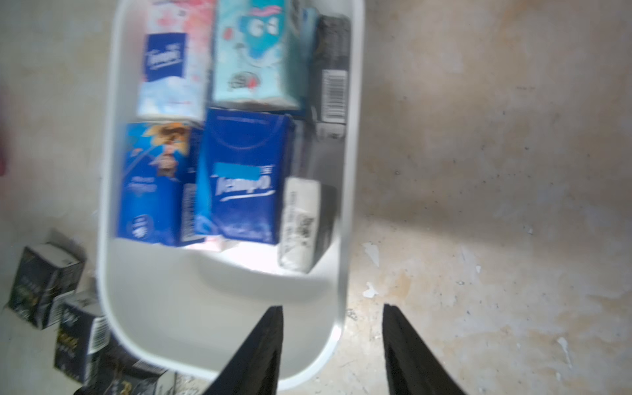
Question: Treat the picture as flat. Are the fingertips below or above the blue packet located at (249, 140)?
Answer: Below

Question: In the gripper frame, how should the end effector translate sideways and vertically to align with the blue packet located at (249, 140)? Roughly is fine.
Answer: Left 0.04 m / up 0.06 m

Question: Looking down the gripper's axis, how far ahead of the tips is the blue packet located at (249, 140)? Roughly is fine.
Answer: ~0.07 m

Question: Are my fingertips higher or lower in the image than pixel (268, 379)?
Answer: Higher

